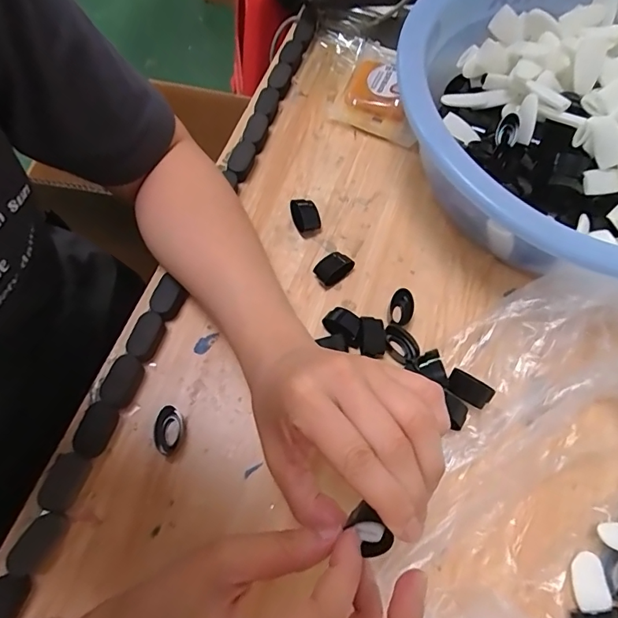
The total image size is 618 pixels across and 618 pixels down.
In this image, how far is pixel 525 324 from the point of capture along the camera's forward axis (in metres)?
0.372

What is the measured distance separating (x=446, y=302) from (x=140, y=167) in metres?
0.271

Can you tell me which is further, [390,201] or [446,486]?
[390,201]

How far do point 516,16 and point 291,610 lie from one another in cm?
53.7

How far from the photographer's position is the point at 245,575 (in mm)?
195

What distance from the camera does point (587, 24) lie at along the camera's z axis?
0.448m

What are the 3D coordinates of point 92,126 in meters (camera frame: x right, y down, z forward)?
(-0.140, -0.118, 0.297)

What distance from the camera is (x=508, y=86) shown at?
1.476 ft

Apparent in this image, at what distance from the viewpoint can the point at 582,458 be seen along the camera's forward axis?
0.354m

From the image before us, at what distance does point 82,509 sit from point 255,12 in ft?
3.324

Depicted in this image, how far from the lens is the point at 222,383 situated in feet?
1.177

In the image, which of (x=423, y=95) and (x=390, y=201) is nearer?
(x=423, y=95)

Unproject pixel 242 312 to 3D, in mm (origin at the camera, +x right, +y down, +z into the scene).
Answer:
(-43, 2, 298)

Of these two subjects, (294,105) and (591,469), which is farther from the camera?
(294,105)

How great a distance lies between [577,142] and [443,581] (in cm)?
39.1

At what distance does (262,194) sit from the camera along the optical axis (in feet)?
1.427

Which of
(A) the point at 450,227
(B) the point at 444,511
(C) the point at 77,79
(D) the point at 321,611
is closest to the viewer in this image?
(D) the point at 321,611

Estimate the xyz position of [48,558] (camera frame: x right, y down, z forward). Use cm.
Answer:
(-17.1, 16.3, 30.1)

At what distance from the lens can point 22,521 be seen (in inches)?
12.13

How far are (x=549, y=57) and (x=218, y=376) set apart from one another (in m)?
0.431

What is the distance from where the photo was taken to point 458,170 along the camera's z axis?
1.055ft

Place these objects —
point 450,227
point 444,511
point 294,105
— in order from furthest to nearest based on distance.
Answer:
point 294,105 → point 450,227 → point 444,511

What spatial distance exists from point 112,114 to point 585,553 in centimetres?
44.2
